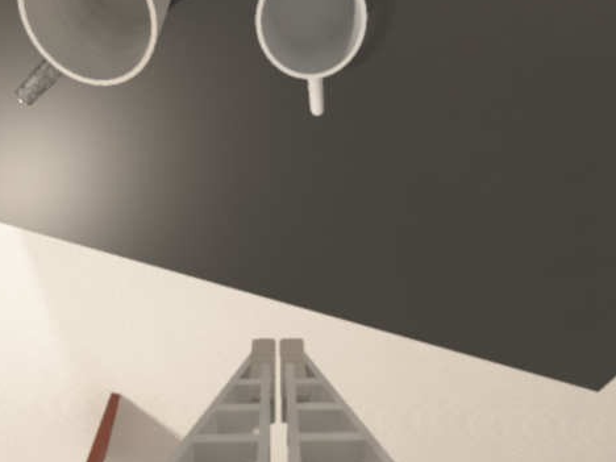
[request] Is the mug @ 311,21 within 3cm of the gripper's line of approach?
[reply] No.
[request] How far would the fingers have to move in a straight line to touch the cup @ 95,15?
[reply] 35.4cm.
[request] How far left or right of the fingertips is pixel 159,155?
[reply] Left 10.6cm.
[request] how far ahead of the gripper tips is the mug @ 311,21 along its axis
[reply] 33.9cm.
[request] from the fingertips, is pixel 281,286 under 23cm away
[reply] No.
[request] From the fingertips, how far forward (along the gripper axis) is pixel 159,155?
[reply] 37.3cm.
